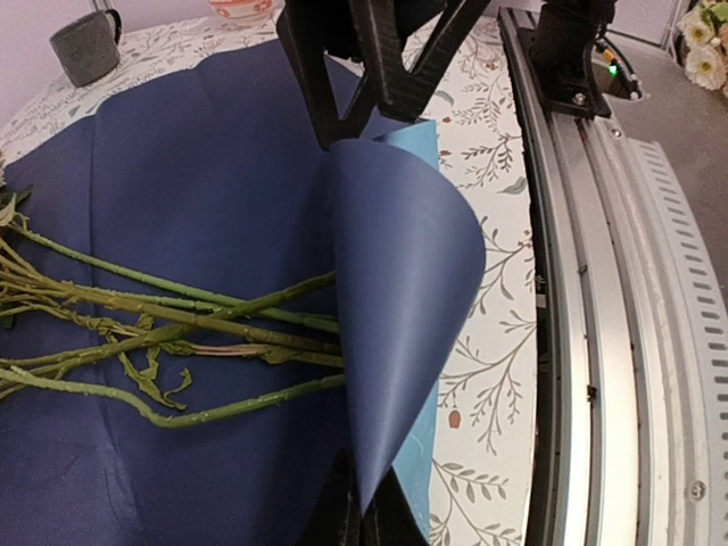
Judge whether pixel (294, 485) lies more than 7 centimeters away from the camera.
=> Yes.
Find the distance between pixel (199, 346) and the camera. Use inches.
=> 7.1 inches.
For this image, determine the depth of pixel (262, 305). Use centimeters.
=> 18.4 centimeters.
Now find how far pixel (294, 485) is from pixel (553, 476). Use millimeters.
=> 115 millimeters.
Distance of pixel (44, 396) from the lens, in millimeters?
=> 162 millimeters.
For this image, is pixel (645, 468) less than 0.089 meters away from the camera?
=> No.
